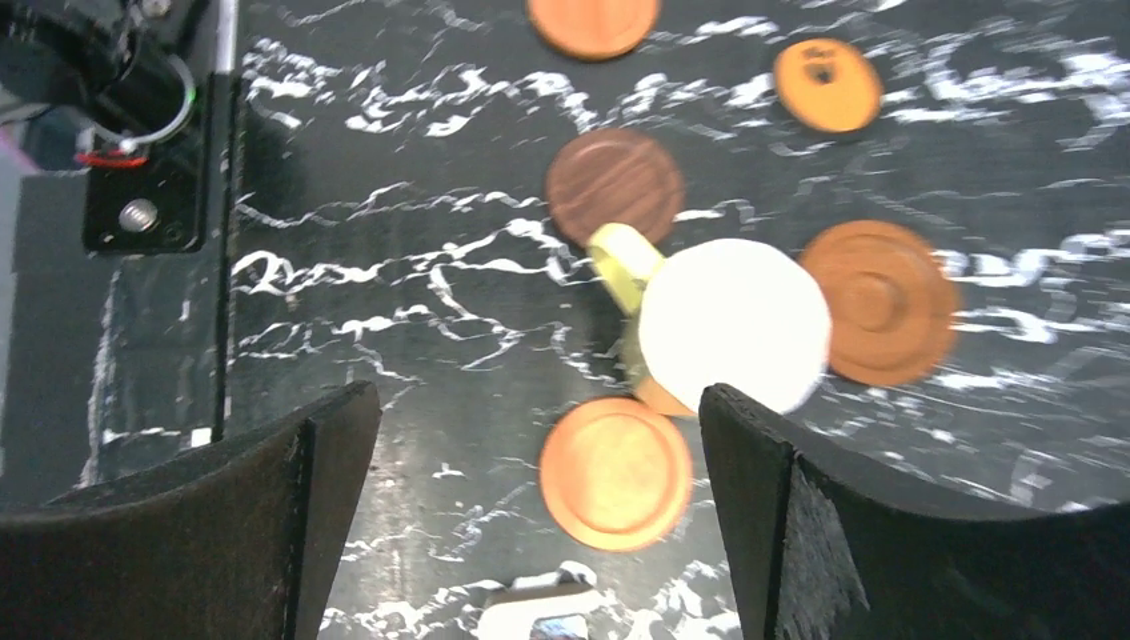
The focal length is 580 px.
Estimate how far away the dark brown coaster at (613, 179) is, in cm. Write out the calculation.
Real span ≈ 9.1 cm
Edge pixels: (546, 190), (683, 182)
Span in pixels = √((683 − 546)² + (190 − 182)²) = 137 px
Depth = focal length × real span ÷ span in pixels = 580 × 9.1 ÷ 137 = 38.5 cm
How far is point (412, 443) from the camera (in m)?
0.347
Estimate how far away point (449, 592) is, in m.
0.333
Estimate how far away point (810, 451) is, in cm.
9.5
